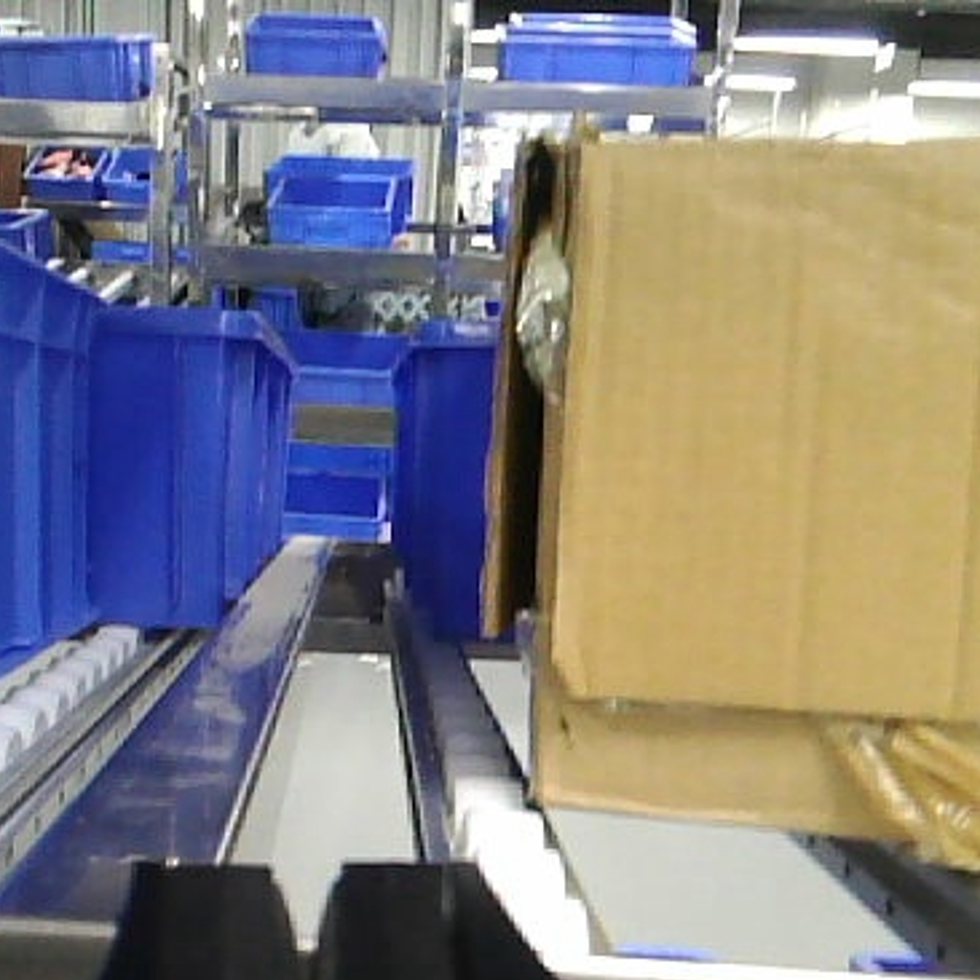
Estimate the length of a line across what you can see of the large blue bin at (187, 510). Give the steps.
True size ≈ 17.2 cm
Edge pixels: (184, 626), (194, 308)
Apparent size = √((194 − 184)² + (626 − 308)²) = 318 px
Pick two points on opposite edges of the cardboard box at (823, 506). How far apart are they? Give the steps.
True size ≈ 18.8 cm
Edge pixels: (823, 145), (823, 828)
Apparent size = 828 − 145 = 683 px
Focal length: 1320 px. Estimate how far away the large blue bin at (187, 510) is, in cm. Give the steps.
Distance = focal length × true size ÷ apparent size = 1320 × 17.2 ÷ 318 = 71.4 cm
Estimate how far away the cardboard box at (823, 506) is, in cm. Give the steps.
Distance = focal length × true size ÷ apparent size = 1320 × 18.8 ÷ 683 = 36.3 cm
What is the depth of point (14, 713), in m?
0.506
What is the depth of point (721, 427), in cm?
36.2
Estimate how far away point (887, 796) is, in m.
0.368
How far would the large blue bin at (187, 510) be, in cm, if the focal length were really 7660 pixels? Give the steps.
Distance = focal length × true size ÷ apparent size = 7660 × 17.2 ÷ 318 = 414.3 cm
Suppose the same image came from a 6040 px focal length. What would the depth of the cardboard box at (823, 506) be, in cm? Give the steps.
Distance = focal length × true size ÷ apparent size = 6040 × 18.8 ÷ 683 = 166.3 cm
